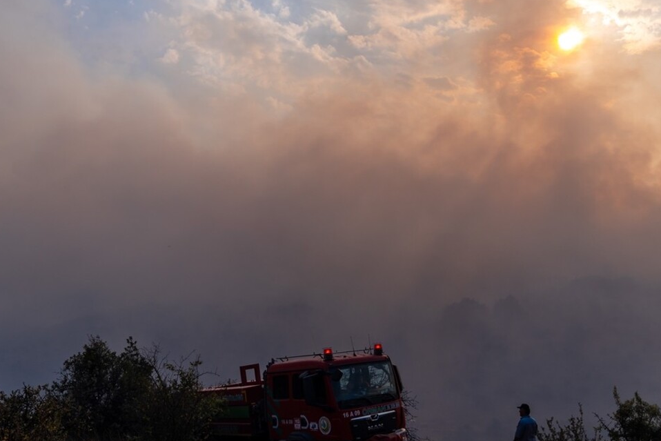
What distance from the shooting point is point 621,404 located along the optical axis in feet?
53.1

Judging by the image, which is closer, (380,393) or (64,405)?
(64,405)

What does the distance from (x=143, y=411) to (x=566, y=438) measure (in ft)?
37.4

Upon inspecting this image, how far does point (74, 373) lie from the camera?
23710mm

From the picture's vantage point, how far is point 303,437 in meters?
14.2

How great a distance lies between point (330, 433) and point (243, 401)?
412 cm

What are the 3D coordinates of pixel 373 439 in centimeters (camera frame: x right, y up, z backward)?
(103, -522, -1369)

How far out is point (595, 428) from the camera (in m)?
16.5

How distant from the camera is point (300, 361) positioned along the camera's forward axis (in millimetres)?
15192

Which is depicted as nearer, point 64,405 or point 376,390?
point 64,405

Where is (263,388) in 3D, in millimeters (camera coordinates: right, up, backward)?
(-1866, -4749, -16215)

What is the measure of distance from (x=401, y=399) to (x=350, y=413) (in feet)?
5.82

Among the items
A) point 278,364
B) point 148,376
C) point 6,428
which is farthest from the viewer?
point 278,364

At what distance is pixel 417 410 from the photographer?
22072 millimetres

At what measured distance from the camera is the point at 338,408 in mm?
13739

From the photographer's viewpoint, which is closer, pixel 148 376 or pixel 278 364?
pixel 148 376

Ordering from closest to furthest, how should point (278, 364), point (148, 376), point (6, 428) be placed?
point (6, 428)
point (148, 376)
point (278, 364)

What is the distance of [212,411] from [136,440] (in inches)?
69.8

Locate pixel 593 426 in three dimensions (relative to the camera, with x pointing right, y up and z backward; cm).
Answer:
(830, -651, -1796)

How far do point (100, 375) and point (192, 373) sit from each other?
1338 cm

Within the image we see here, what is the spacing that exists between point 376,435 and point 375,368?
65.9 inches

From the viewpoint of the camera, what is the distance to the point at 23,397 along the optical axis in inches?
339

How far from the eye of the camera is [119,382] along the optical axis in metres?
23.8
